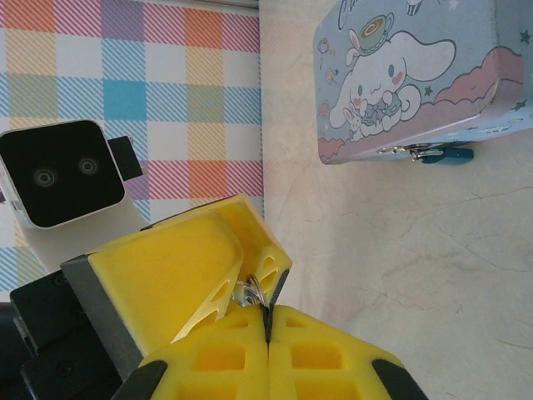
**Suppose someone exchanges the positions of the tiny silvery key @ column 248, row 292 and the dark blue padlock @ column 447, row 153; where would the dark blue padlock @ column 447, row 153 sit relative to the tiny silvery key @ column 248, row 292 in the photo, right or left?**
left

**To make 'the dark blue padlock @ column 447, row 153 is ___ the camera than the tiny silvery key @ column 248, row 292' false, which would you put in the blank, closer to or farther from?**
closer to

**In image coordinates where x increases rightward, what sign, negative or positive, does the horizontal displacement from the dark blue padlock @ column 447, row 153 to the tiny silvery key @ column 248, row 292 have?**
negative

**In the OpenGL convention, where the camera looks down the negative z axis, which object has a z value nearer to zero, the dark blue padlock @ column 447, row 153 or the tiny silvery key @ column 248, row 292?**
the tiny silvery key

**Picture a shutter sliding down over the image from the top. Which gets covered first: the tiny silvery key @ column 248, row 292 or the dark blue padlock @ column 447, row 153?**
the dark blue padlock

